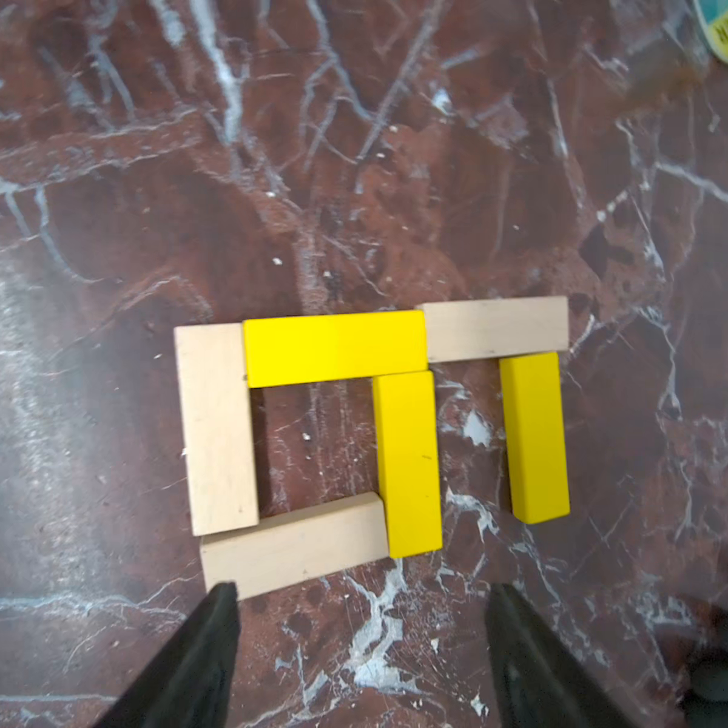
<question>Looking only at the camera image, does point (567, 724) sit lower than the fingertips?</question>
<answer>Yes.</answer>
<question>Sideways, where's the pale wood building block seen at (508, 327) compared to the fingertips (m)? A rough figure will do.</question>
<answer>Right: 0.08 meters.</answer>
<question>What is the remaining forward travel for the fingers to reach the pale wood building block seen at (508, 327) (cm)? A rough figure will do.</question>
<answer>15 centimeters.</answer>
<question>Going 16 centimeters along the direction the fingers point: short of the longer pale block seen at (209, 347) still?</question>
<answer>No.</answer>
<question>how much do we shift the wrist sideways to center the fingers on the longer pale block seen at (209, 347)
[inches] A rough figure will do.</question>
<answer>Left: 3 inches.</answer>
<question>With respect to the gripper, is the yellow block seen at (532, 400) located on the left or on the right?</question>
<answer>Right.</answer>
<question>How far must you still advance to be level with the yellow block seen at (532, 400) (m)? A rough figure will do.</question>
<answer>0.14 meters.</answer>
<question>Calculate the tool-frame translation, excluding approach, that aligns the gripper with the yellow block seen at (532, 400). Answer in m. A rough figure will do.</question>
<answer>Right: 0.10 meters; down: 0.03 meters.</answer>
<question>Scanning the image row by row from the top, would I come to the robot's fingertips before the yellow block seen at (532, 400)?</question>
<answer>No.</answer>
